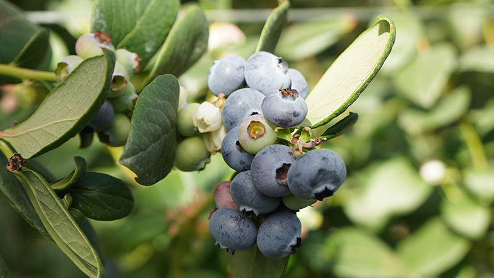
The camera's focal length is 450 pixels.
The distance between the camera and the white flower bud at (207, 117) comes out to 13.3 cm.
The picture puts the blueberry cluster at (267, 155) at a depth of 11.7 cm.
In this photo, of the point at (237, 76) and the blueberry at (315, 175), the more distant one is the point at (237, 76).
